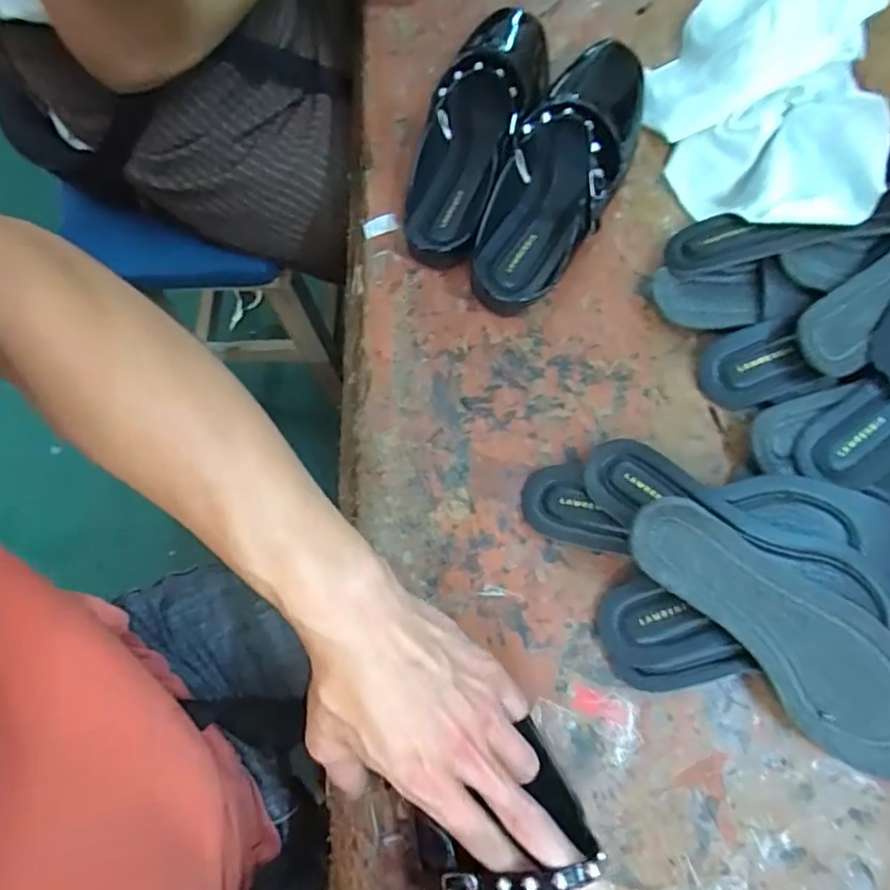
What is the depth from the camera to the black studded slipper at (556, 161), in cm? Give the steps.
Opposite edges: (624, 44), (492, 311)
Physical size parallel to the image plane ~ 22.1 cm
Apparent size = sqrt((624 - 492)**2 + (311 - 44)**2) = 298 px
Focal length ~ 630 px
Distance from the camera = focal length * physical size / apparent size = 630 * 22.1 / 298 = 46.7 cm
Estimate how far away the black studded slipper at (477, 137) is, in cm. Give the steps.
Opposite edges: (526, 11), (412, 255)
Physical size parallel to the image plane ~ 20.4 cm
Apparent size = sqrt((526 - 412)**2 + (255 - 11)**2) = 269 px
Distance from the camera = focal length * physical size / apparent size = 630 * 20.4 / 269 = 47.8 cm
